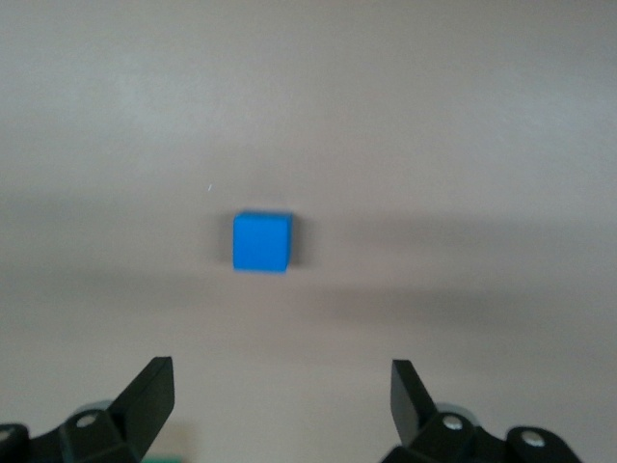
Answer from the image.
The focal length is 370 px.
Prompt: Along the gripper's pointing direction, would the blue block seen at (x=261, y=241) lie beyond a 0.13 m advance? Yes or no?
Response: yes

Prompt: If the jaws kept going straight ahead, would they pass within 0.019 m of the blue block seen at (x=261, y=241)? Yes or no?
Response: no

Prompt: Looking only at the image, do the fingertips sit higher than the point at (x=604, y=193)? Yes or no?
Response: no

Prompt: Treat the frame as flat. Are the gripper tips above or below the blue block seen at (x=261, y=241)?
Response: below

